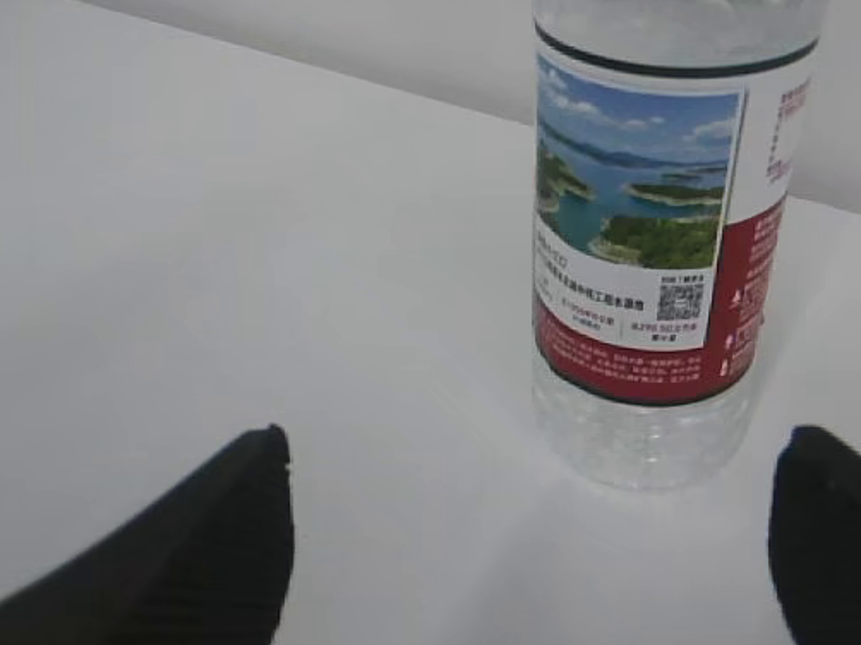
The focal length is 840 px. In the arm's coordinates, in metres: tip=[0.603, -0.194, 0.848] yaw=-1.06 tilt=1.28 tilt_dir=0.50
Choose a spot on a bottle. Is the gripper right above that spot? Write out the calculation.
Bottle: pixel (669, 211)
Going straight down, the gripper lands: below the image
Error right in the image: about 0.033 m
Error up in the image: about 0.072 m
Image right, in the arm's axes = (cos(yaw), sin(yaw)) = (cos(-1.06), sin(-1.06)) = (0.489, -0.872)
Image up, in the arm's axes = (-sin(yaw), cos(yaw)) = (0.872, 0.489)
Move = error right * image right + error up * image up = 0.033 * (0.489, -0.872) + 0.072 * (0.872, 0.489) = (0.079, 0.006) m
Target = tip + move = (0.603, -0.194) + (0.079, 0.006) = (0.682, -0.188) m
Distance to move = sqrt(0.079^2 + 0.006^2) = 0.079 m
Lined up (within 0.02 m)? 0.079 >= 0.02, so no
